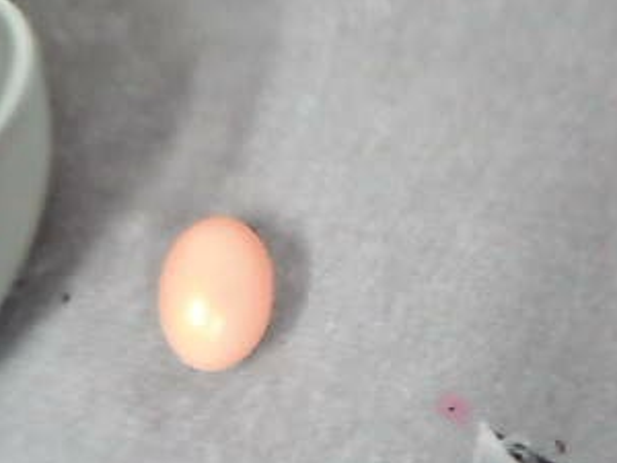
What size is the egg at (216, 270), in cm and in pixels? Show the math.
Actual span ≈ 5.7 cm
Edge pixels: (216, 217), (216, 371)
Span in pixels = 371 − 217 = 154 px
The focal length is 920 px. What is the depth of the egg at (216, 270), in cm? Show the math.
Distance = focal length × actual span ÷ span in pixels = 920 × 5.7 ÷ 154 = 34.1 cm
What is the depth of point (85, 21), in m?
0.427
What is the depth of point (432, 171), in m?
0.362
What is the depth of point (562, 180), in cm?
34.8
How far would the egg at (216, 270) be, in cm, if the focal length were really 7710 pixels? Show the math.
Distance = focal length × actual span ÷ span in pixels = 7710 × 5.7 ÷ 154 = 285.4 cm
